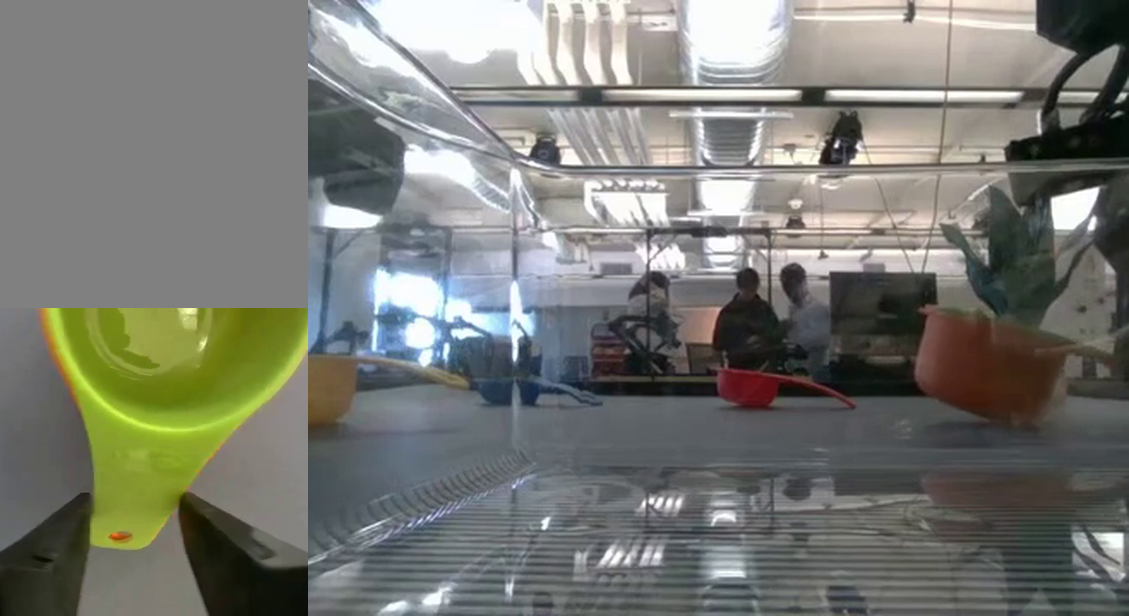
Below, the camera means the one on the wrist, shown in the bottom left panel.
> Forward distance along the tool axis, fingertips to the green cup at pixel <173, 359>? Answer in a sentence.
In the pointing direction, the distance still to close between the jaws and the green cup at pixel <173, 359> is 1.2 centimeters.
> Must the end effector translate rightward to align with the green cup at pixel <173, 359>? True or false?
true
